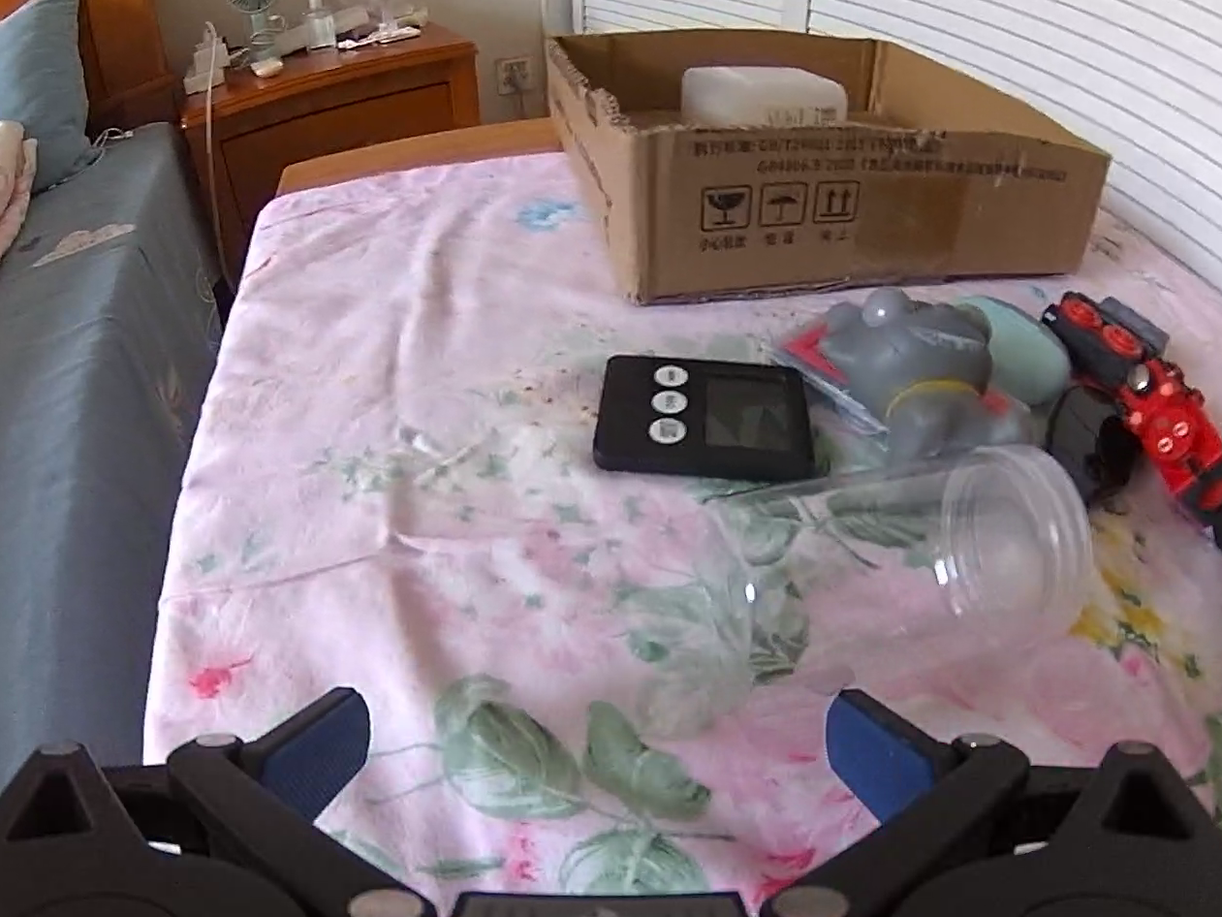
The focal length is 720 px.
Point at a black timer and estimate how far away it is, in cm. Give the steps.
Pixel: (704, 416)
Edges: (597, 411), (810, 426)
Size in pixels = sqrt((810 - 597)^2 + (426 - 411)^2) = 214 px
True size: about 6.9 cm
Depth = focal length * true size / size in pixels = 720 * 6.9 / 214 = 23.2 cm
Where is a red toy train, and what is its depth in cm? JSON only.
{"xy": [1160, 416], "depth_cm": 18.4}
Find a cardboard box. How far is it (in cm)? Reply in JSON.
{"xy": [850, 203], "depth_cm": 26.1}
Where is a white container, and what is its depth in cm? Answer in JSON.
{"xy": [761, 93], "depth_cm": 34.8}
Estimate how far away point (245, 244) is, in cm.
101.3
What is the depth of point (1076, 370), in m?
0.254
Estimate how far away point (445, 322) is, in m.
0.282
